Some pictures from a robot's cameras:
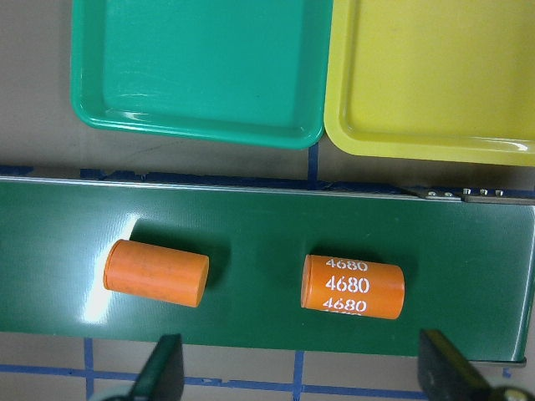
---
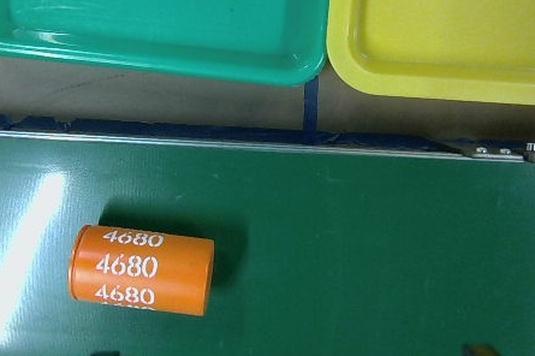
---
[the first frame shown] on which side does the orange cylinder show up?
left
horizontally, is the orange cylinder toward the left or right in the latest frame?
left
